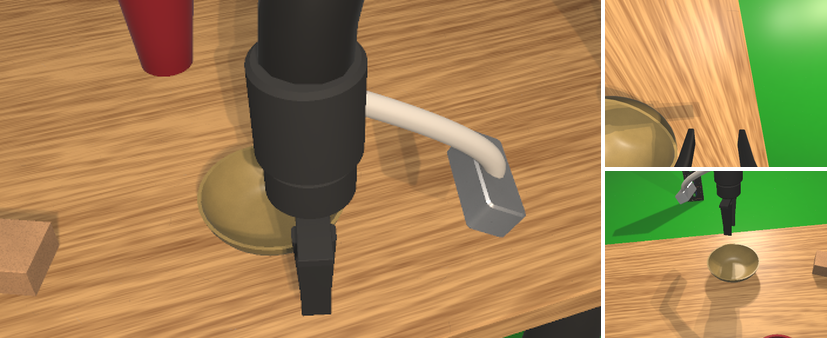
<question>For this image, is the camera closer to the surface at column 755, row 108 or not, when compared with the surface at column 715, row 9?</question>
<answer>No</answer>
<question>How far apart are the surface at column 755, row 108 and the bowl at column 637, row 135 in real space, point to point?</question>
<answer>Straight line: 155 mm.</answer>
<question>what depth is the bowl at column 637, row 135 at</question>
<answer>Somewhere near 181 mm.</answer>
